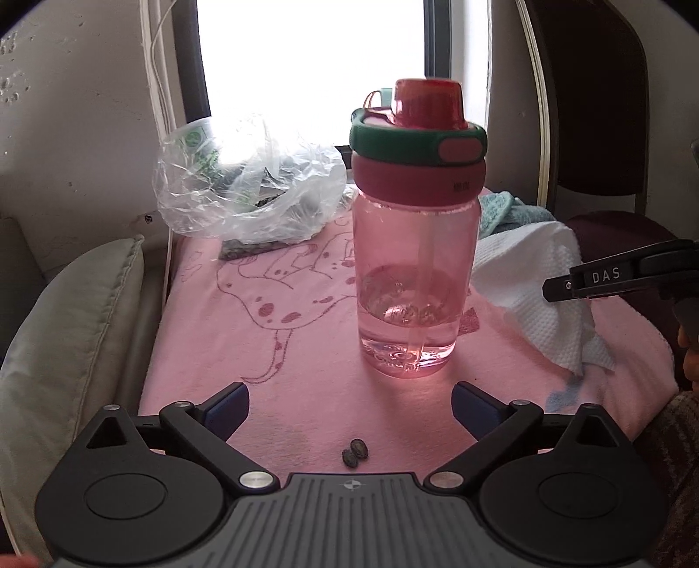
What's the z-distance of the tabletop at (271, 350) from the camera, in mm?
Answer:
242 mm
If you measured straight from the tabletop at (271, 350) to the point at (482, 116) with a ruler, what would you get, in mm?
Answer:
503 mm
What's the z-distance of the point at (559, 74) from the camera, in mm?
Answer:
325 mm
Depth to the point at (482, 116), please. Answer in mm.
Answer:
455 mm
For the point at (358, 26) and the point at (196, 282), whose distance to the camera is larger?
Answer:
the point at (358, 26)
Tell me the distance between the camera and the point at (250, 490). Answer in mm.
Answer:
56 mm
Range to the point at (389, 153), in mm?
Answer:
126 mm
